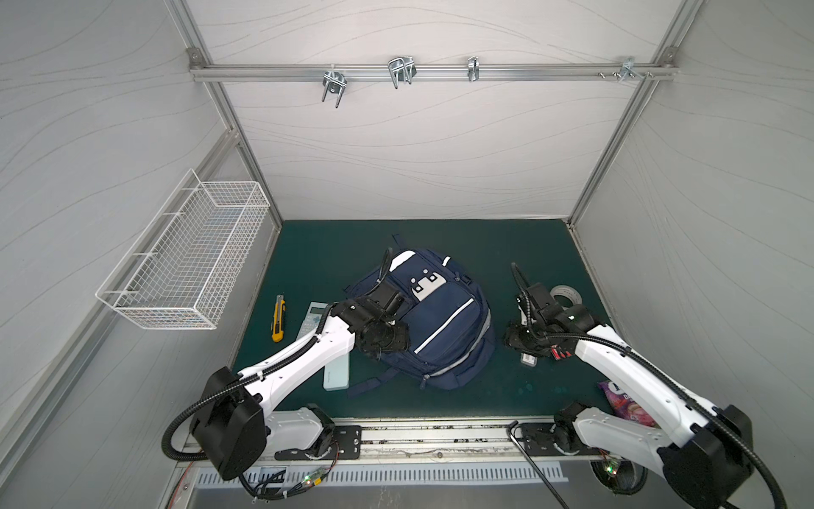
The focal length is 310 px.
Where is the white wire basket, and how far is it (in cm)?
(213, 227), 78.0 cm
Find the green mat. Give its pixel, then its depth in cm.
(296, 245), 120.2 cm
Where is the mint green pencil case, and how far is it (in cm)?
(337, 373), 83.9 cm
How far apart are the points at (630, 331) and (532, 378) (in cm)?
37.8
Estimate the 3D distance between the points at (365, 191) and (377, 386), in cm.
67.6
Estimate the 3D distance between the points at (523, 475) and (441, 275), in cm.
54.5
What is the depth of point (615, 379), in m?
0.51
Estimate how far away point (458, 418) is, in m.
0.80
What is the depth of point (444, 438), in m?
0.77
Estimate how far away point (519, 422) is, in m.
0.78
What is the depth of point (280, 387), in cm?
43.8
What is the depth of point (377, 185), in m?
1.13
